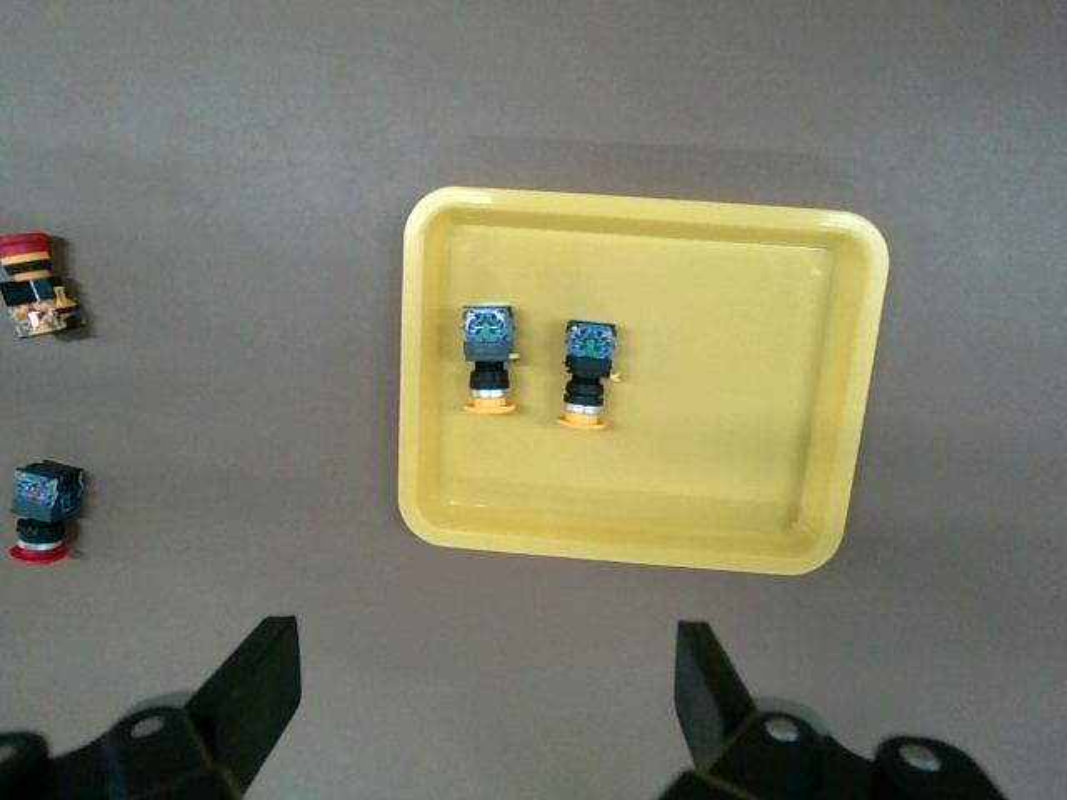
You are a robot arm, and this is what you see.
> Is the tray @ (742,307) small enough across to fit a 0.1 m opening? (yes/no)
No.
